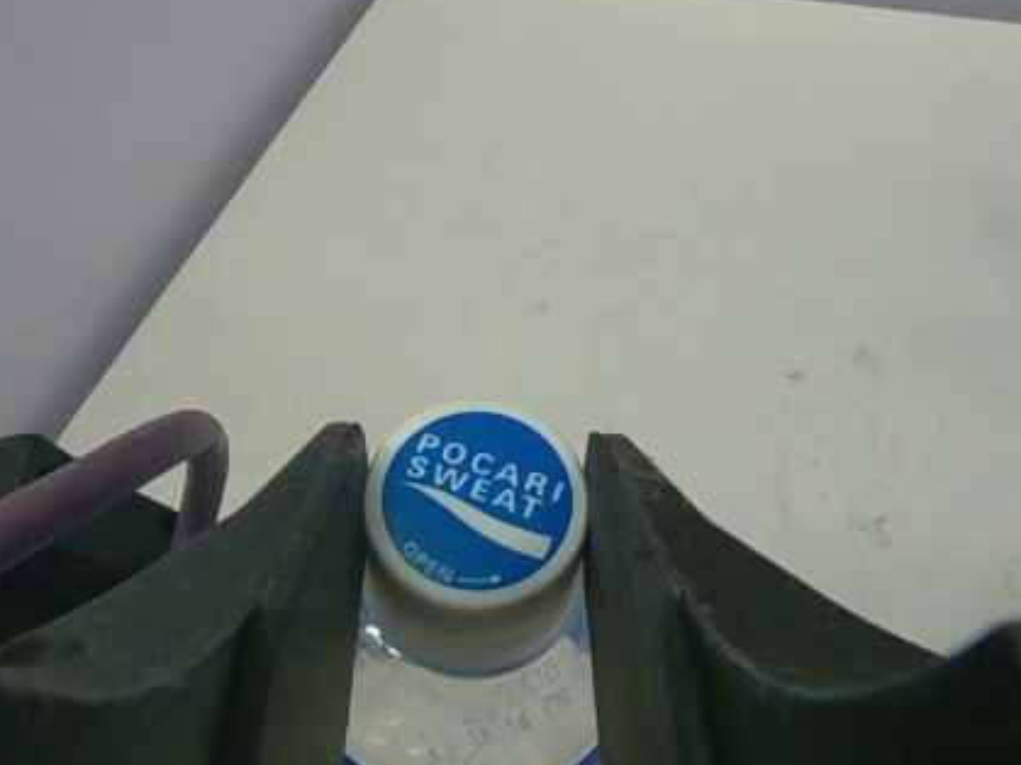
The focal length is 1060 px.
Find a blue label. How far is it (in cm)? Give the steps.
Position in the image: (476, 493)
Opposite edges: (383, 501), (573, 501)
Size in the image = 573 − 383 = 190 px
Physical size ≈ 2.4 cm
Depth = focal length × physical size ÷ size in the image = 1060 × 2.4 ÷ 190 = 13.4 cm
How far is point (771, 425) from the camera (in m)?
0.56
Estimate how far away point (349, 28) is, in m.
0.89
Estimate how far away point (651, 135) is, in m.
0.70
